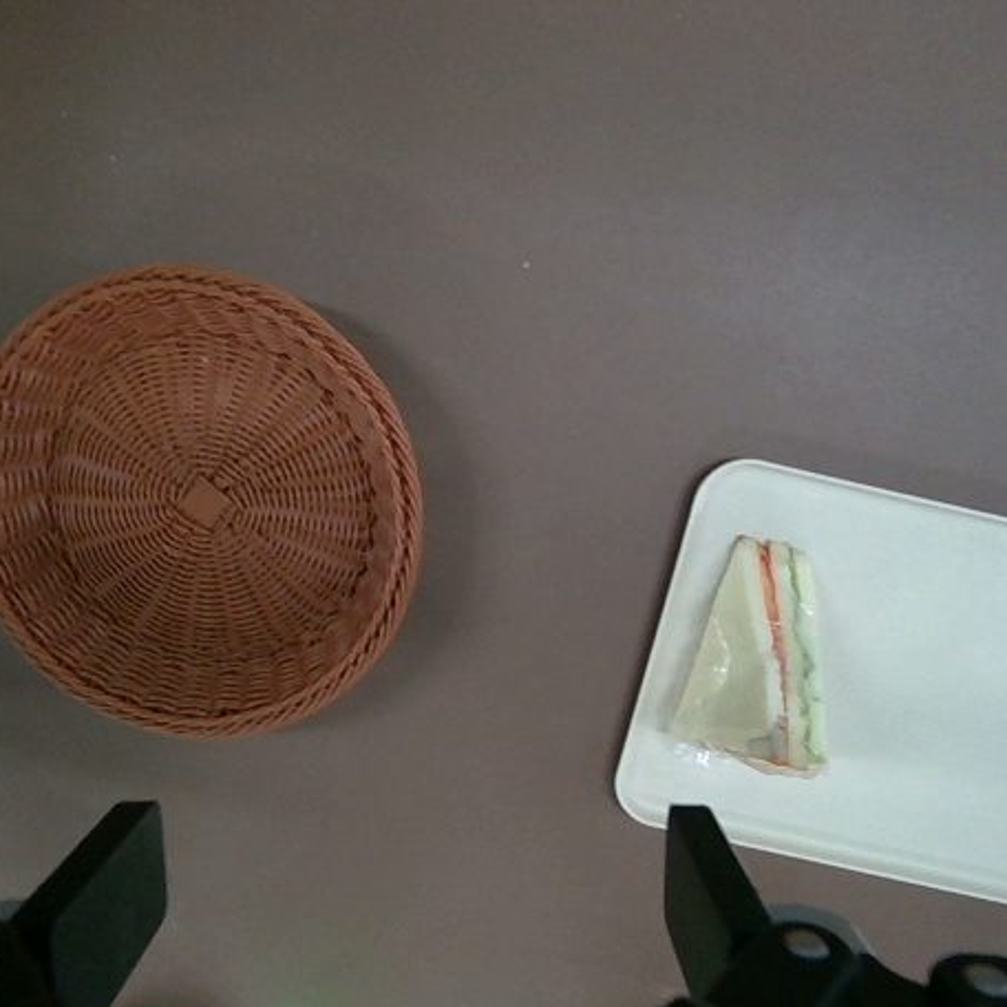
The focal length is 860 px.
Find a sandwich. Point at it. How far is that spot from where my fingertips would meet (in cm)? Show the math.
Where the fingertips would meet: at (421, 816), depth ≈ 16.3 cm
Sandwich: at (762, 661), depth ≈ 57.7 cm
Ahead = object depth - fingertip depth = 57.7 - 16.3 = 41.4 cm
Right of the fingertips ≈ 19.9 cm
Down from the fingertips ≈ 2.8 cm
Straight-line distance = sqrt(ahead^2 + right^2 + down^2) = sqrt(41.4^2 + 19.9^2 + 2.8^2) = 46.0 cm
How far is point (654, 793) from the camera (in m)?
0.60
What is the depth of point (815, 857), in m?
0.61
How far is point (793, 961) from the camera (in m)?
0.10
